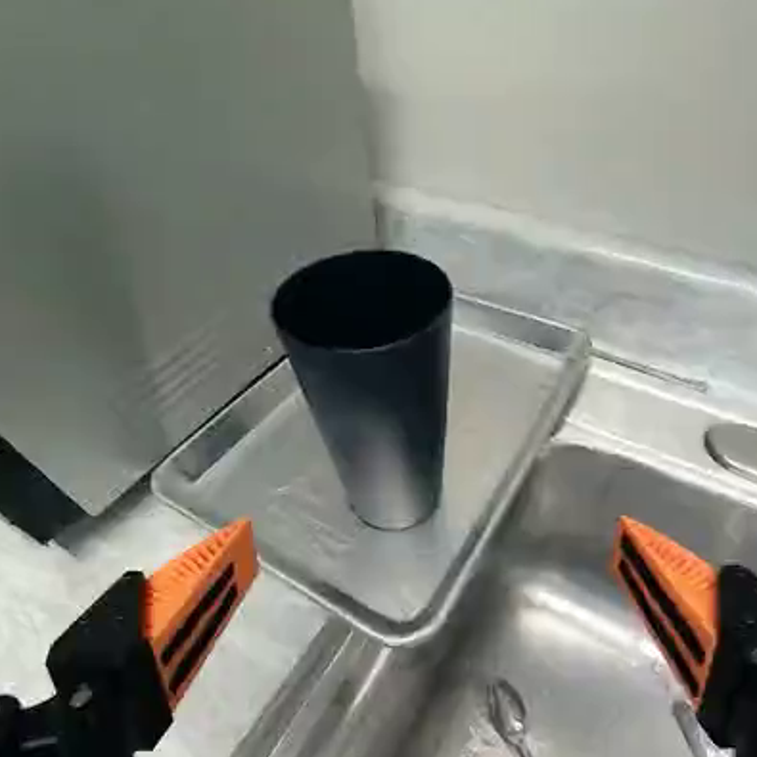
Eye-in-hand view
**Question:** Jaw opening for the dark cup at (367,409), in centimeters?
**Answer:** approx. 7.5cm

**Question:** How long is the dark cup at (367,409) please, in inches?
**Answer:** approx. 6.2in

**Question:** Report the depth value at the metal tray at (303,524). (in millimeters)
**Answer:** approx. 322mm

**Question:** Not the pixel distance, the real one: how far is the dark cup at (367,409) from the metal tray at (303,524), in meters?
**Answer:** approx. 0.140m

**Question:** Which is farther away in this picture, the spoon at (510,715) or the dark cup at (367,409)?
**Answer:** the spoon

